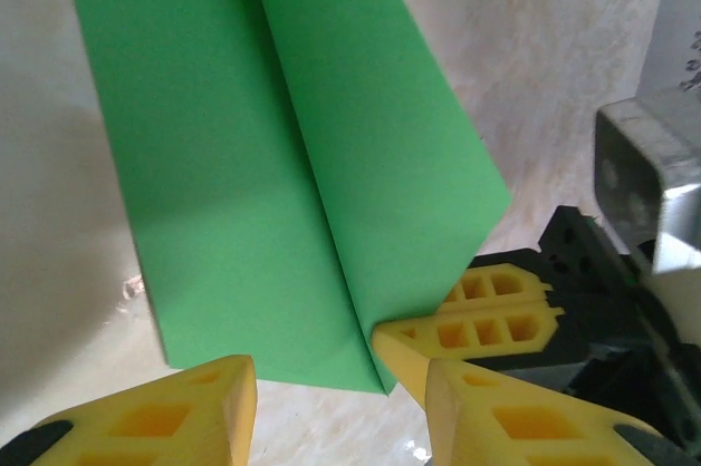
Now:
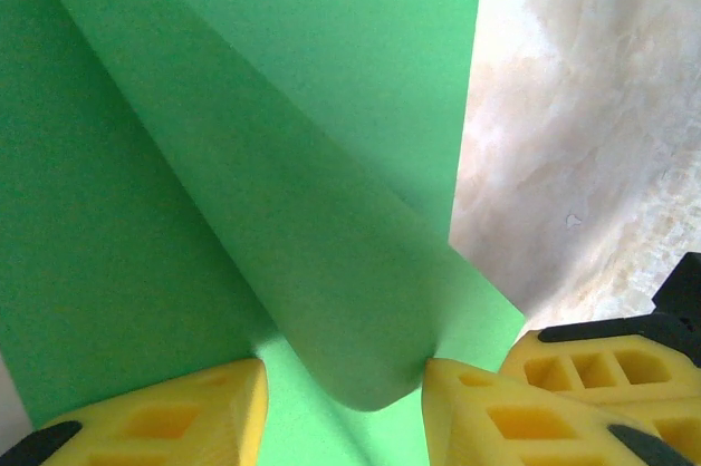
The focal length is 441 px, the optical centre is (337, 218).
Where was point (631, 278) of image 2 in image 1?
[535, 215]
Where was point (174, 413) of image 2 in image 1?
on the gripper
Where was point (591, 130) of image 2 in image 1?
[492, 67]
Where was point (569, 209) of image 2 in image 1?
[482, 131]
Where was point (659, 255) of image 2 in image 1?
[556, 201]
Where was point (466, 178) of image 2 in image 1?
hidden
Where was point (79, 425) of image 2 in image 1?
on the gripper
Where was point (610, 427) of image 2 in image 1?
on the gripper
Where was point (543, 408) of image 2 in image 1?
on the gripper
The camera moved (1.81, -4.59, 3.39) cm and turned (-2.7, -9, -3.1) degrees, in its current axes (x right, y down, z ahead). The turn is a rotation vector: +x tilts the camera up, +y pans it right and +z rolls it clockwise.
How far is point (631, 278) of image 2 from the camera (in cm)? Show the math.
Same point in image 1: (535, 215)
Lens distortion: small
Without the rotation = (535, 215) rotated by (2.7, 9, 3.1) degrees = (626, 207)
Disparity in y = 207 − 278 = -71 px
Pixels from centre = 207 − 218 = -11 px
Depth = (focal length × move down − pixels from centre × move ahead) ÷ disparity = (441 × (-4.59) − (-11) × 3.39) ÷ (-71) = (-2024.19 − (-37.29)) ÷ (-71) = -1986.9 ÷ (-71) = 28.0 cm
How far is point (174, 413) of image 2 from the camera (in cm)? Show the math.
Same point in image 1: it moves with the camera, so can't triangulate
Estimated depth ≈ 7.2 cm
